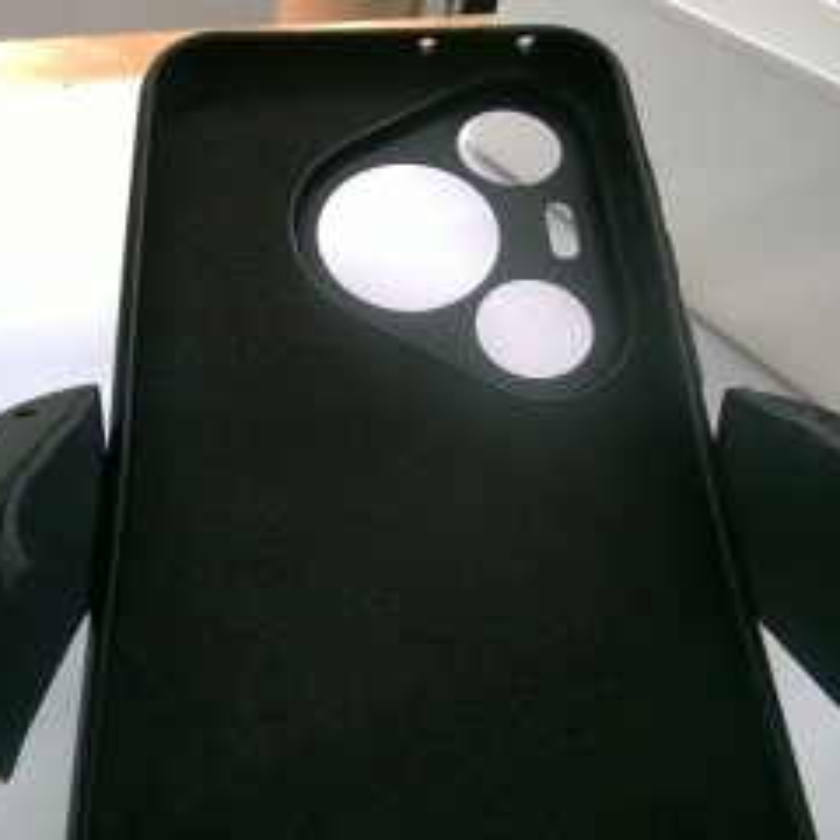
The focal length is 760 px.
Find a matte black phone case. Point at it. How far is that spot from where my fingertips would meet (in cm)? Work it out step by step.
Where the fingertips would meet: pixel (396, 433), depth ≈ 11.2 cm
Matte black phone case: pixel (425, 628), depth ≈ 8.6 cm
Ahead = object depth - fingertip depth = 8.6 - 11.2 = -2.6 cm
Right of the fingertips ≈ 0.1 cm
Down from the fingertips ≈ 2.1 cm
Straight-line distance = √(ahead² + right² + down²) = √((-2.6)² + 0.1² + 2.1²) = 3.3 cm
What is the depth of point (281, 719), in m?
0.080
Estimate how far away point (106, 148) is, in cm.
31.4
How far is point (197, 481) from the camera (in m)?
0.091
